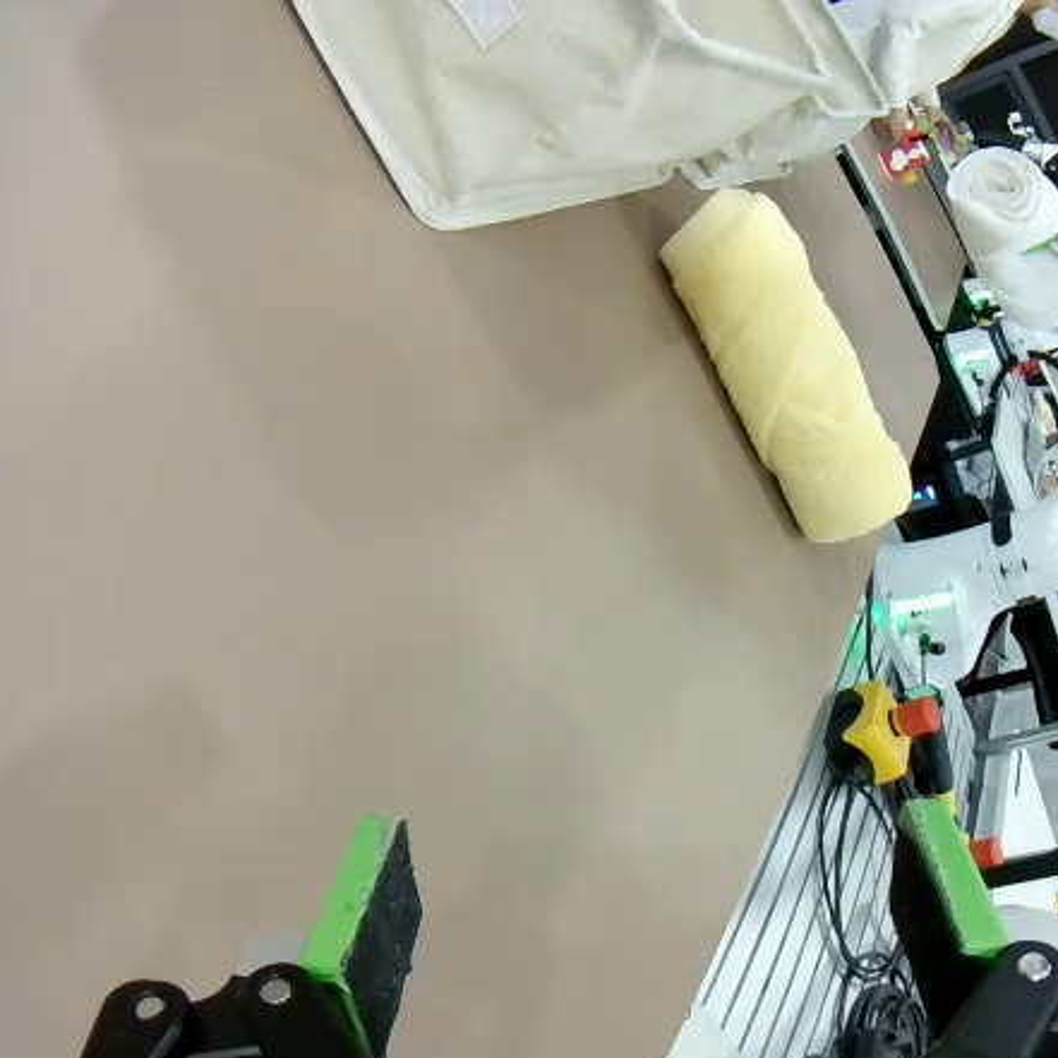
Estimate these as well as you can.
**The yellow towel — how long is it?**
about 8.6 inches

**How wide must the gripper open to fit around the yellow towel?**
about 3.2 inches

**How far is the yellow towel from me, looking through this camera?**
about 19.2 inches

